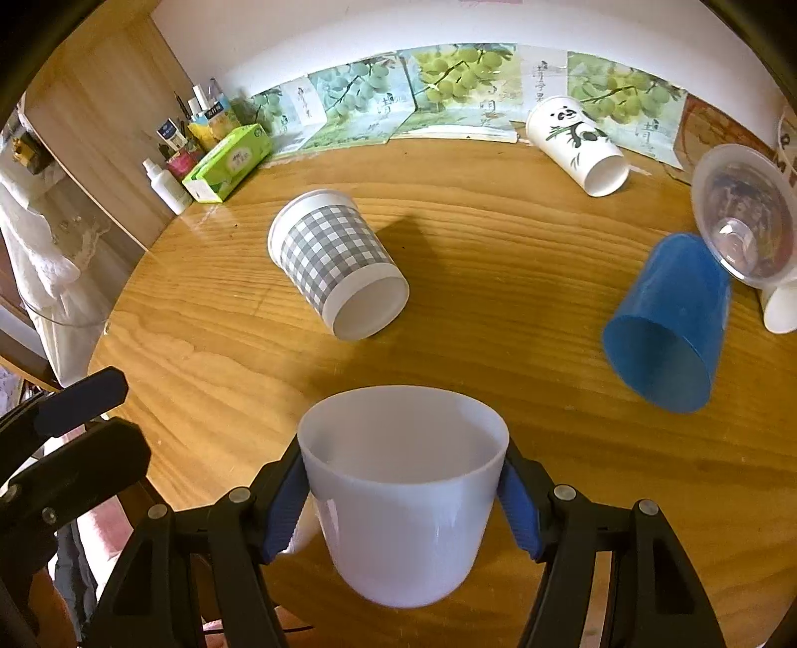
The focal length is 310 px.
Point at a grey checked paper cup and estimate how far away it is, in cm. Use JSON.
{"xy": [336, 262], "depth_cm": 15.5}
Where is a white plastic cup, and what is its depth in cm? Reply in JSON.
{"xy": [404, 504], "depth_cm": 7.6}
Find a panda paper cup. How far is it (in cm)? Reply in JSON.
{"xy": [578, 142], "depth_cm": 17.2}
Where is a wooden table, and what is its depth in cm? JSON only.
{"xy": [498, 309], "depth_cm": 18.3}
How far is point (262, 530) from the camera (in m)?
0.06
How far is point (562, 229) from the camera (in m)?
0.20
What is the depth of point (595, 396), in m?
0.15
